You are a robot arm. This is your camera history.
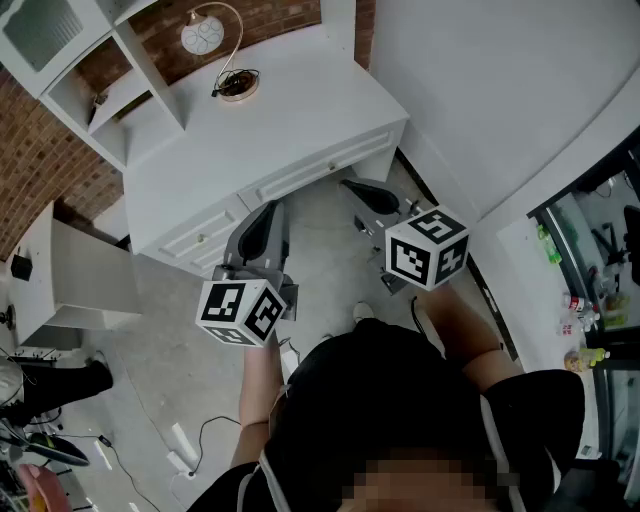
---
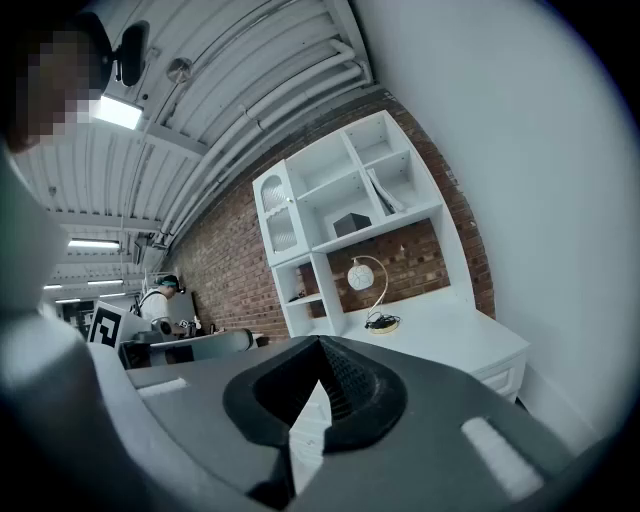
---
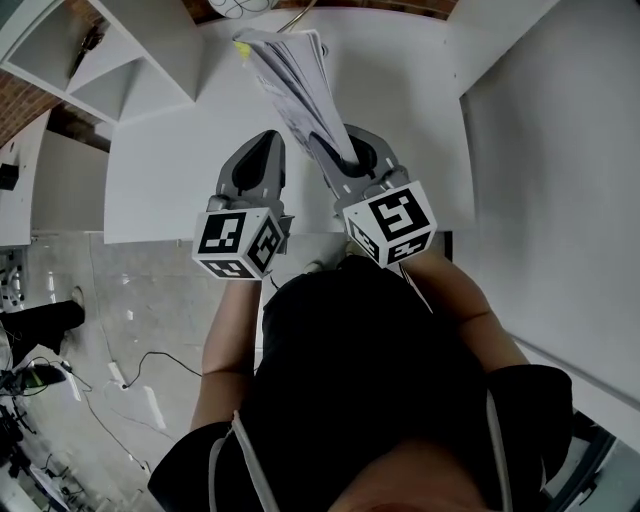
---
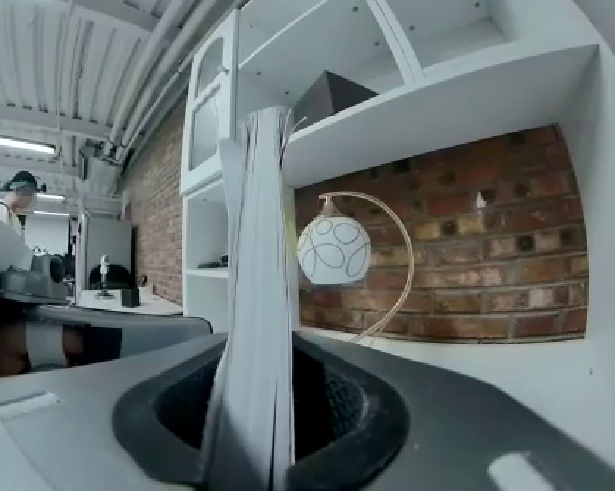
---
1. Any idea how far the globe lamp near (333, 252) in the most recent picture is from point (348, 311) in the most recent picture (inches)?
Roughly 14 inches
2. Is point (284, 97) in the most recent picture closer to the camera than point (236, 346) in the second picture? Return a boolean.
False
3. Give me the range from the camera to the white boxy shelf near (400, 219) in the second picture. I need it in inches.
Roughly 26 inches
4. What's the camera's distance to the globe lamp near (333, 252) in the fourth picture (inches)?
Roughly 14 inches
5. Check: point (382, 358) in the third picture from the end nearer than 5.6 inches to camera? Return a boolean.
True
